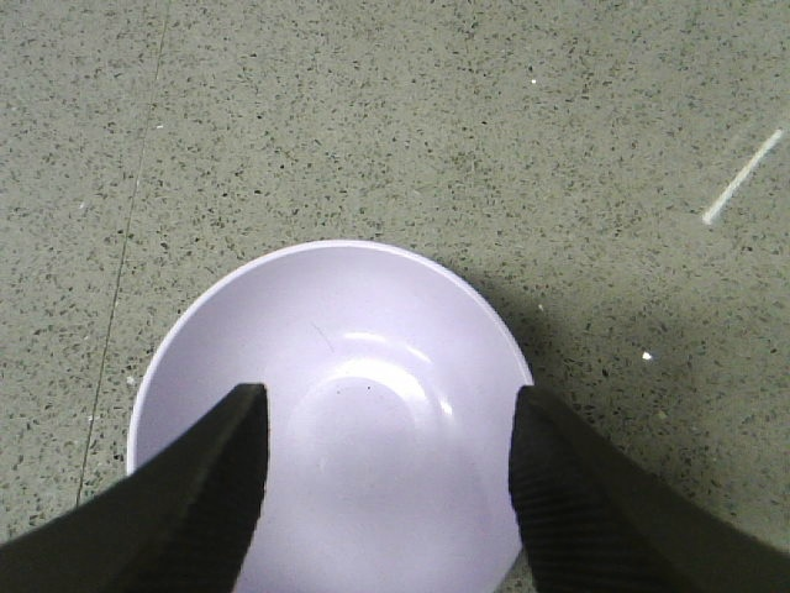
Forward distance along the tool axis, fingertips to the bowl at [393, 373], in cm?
11.2cm
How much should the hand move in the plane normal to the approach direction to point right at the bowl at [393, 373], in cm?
right 0.1cm / down 5.3cm
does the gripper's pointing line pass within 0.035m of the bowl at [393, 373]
no
